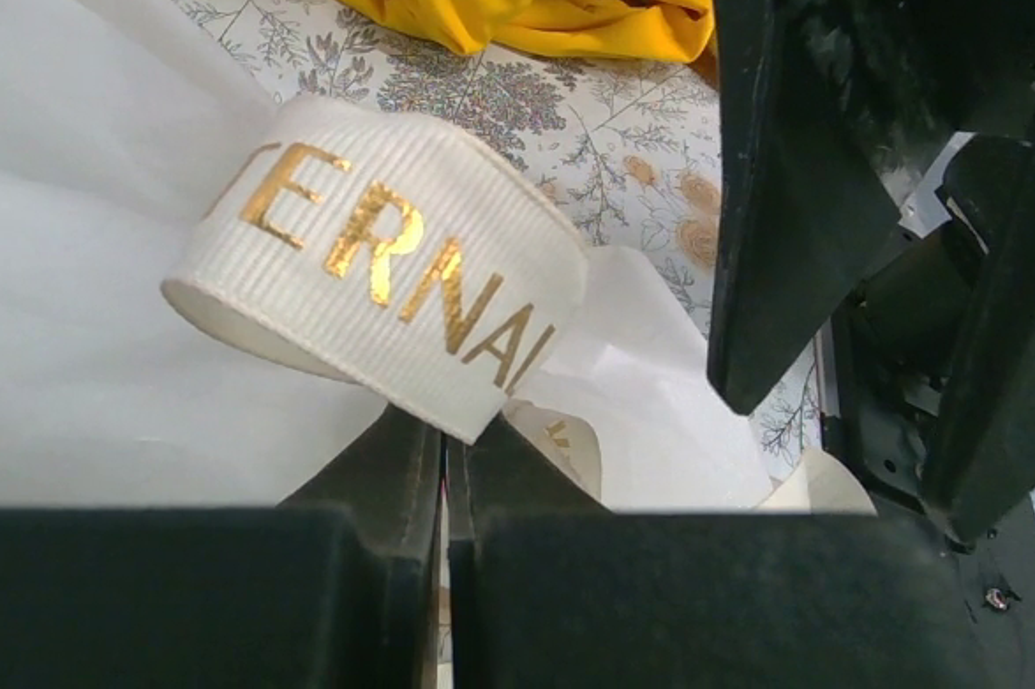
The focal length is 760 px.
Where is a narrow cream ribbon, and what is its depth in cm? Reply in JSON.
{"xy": [383, 266], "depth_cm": 7.3}
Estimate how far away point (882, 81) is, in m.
0.142
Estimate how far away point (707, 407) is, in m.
0.263
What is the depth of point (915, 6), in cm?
14.1
